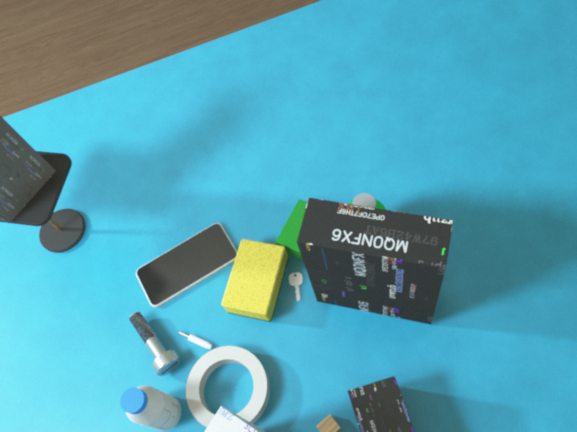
### Order the key at <296, 283> and the spot at <49, 109> by distance to the camera: which is closest? Use a full sentence.
The key at <296, 283> and the spot at <49, 109> differ in depth, and the closer of them is the key at <296, 283>.

### Order the spot at <60, 169> and the spot at <164, 93> by distance to the camera: which is closest? Use a full sentence.
The spot at <60, 169> and the spot at <164, 93> differ in depth, and the closer of them is the spot at <60, 169>.

### Order the spot at <332, 83> and the spot at <198, 387> by distance to the camera: which is closest? Use a full sentence.
The spot at <332, 83> and the spot at <198, 387> differ in depth, and the closer of them is the spot at <198, 387>.

